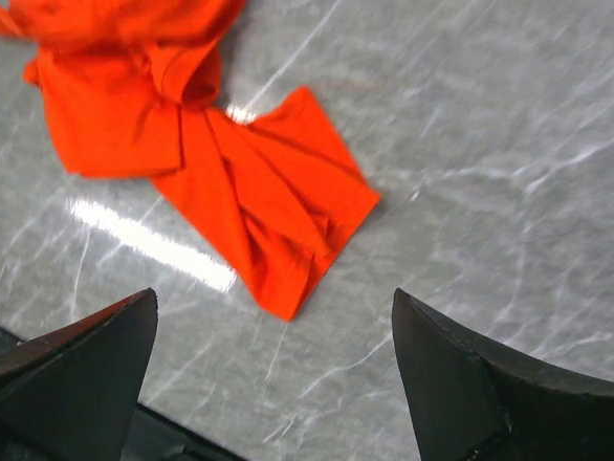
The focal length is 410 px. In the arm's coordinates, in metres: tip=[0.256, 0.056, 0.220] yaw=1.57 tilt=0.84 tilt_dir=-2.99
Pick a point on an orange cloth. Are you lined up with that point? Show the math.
Orange cloth: at (272, 188)
Where the gripper would land if it went straight down: (323, 259)
Error right in the picture ≈ -0.040 m
Error up in the picture ≈ 0.058 m
Picture right, in the arm's axes = (cos(yaw), sin(yaw)) = (cos(1.57), sin(1.57)) = (0.001, 1.000)
Picture up, in the arm's axes = (-sin(yaw), cos(yaw)) = (-1.000, 0.001)
Move = error right × picture right + error up × picture up = -0.040 × (0.001, 1.000) + 0.058 × (-1.000, 0.001) = (-0.058, -0.040) m
New position = tip + move = (0.256, 0.056) + (-0.058, -0.040) = (0.198, 0.016) m
Distance to move = √((-0.058)² + (-0.040)²) = 0.070 m
Lined up (within 0.02 m)? 0.070 ≥ 0.02, so no
